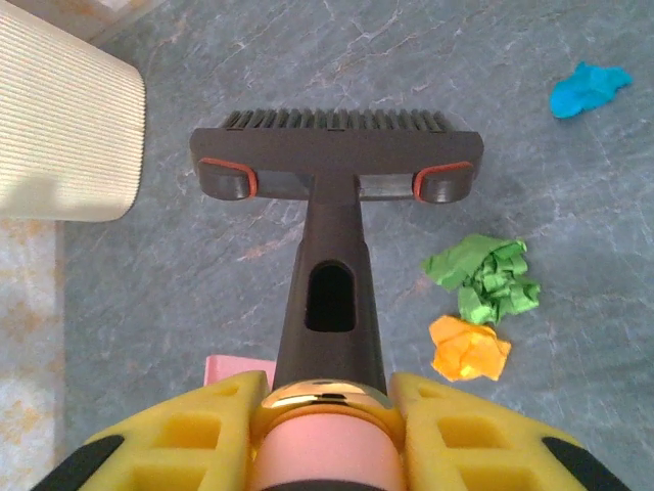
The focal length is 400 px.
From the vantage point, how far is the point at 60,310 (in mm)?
578

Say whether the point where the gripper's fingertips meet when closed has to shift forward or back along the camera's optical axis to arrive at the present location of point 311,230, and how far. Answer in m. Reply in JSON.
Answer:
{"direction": "forward", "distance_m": 0.035}

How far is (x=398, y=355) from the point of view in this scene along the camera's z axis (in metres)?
0.292

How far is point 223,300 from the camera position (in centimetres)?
39.4

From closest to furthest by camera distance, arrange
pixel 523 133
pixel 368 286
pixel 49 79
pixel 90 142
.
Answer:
1. pixel 368 286
2. pixel 523 133
3. pixel 49 79
4. pixel 90 142

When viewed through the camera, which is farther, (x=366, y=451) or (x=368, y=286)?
(x=368, y=286)

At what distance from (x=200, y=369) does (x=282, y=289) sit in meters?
0.138

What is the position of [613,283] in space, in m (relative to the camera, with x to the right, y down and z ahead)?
(0.160, 0.024, 0.224)

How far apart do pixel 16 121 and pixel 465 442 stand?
1.477ft

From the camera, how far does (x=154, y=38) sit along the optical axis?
18.80 inches

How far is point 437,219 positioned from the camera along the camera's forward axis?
280 millimetres

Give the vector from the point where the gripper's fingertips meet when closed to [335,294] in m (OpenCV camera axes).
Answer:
(0.001, -0.021, 0.014)

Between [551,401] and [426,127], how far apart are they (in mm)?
179

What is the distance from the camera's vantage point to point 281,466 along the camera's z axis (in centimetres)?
6.2

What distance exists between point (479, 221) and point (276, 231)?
0.176m

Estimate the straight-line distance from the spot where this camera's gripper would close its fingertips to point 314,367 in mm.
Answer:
17

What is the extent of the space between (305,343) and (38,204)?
1.449 ft

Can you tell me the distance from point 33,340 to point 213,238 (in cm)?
40.1

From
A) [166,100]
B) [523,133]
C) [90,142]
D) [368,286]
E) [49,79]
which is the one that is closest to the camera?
[368,286]

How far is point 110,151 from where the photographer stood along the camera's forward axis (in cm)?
44.3

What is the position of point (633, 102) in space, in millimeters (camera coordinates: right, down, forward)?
(170, -78, 222)

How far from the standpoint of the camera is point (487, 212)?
0.861 feet

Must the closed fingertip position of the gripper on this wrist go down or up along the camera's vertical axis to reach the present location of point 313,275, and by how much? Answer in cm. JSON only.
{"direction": "up", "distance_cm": 2.6}

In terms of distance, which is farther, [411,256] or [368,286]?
[411,256]

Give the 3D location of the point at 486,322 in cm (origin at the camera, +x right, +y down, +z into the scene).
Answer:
(10.1, 5.2, 25.8)

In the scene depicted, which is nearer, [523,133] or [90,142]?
[523,133]

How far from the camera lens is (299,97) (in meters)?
0.352
